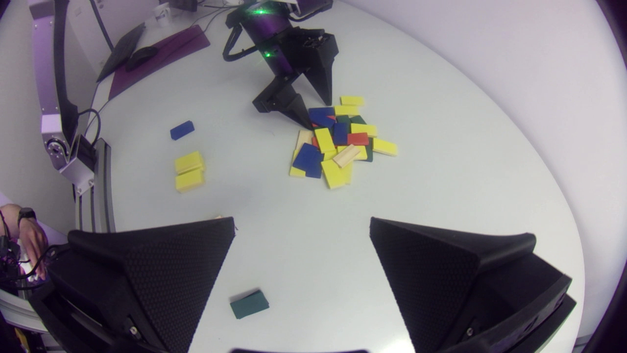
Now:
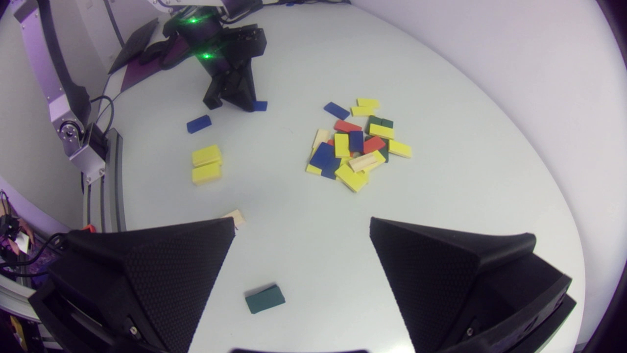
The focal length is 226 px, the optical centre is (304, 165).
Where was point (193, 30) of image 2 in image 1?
moved
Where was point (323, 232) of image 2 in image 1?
[307, 235]
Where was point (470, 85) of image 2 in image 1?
[459, 78]
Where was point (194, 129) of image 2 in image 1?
[177, 136]
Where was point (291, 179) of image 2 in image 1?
[273, 183]
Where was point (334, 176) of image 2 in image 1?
[319, 176]
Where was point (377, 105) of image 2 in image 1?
[362, 102]
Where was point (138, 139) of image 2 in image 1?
[125, 148]
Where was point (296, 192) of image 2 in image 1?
[279, 196]
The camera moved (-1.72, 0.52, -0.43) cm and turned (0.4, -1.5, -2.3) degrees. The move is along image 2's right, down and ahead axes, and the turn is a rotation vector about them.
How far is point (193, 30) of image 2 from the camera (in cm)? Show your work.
In image 1: it moved, so can't triangulate
Depth ~ 23.1 cm
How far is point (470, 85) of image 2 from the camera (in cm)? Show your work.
In image 1: (459, 78)
Lens distortion: too large to triangulate
Depth ~ 47.1 cm
